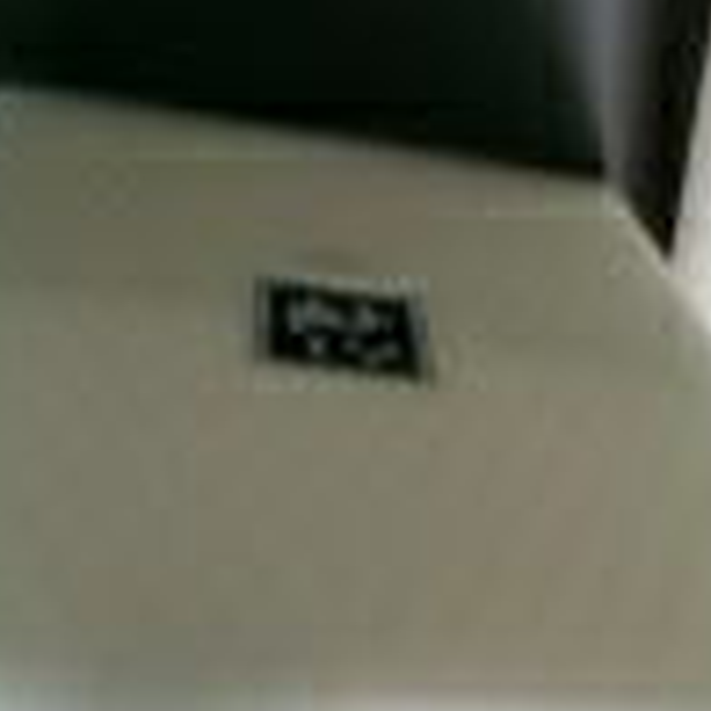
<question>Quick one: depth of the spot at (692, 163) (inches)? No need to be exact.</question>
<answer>Roughly 9 in from the viewpoint.</answer>
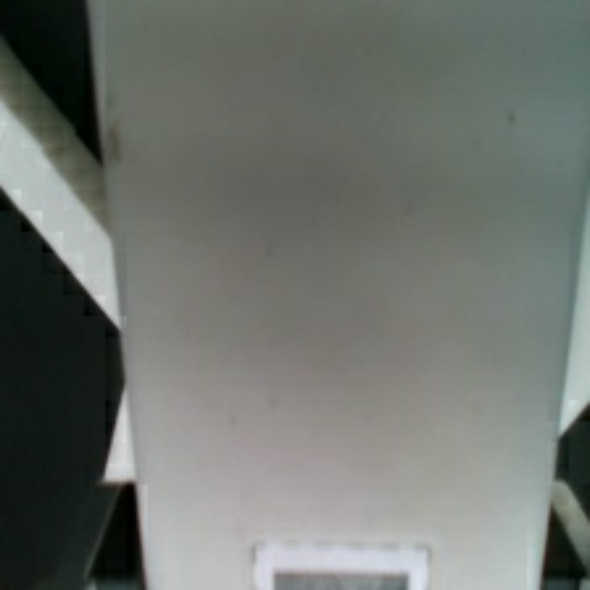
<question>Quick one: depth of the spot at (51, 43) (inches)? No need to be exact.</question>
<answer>Roughly 8 in from the viewpoint.</answer>
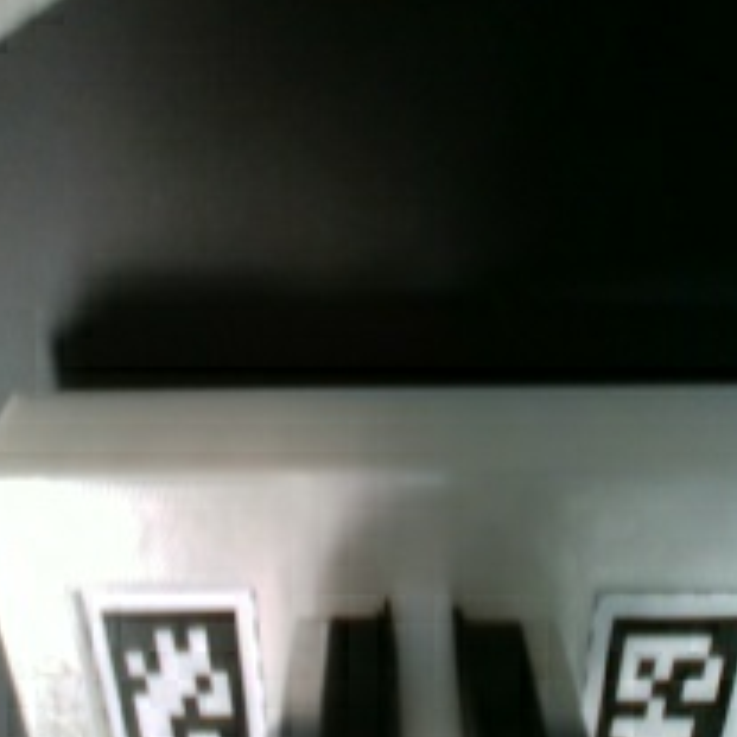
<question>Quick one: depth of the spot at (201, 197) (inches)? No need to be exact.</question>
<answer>Roughly 3 in from the viewpoint.</answer>
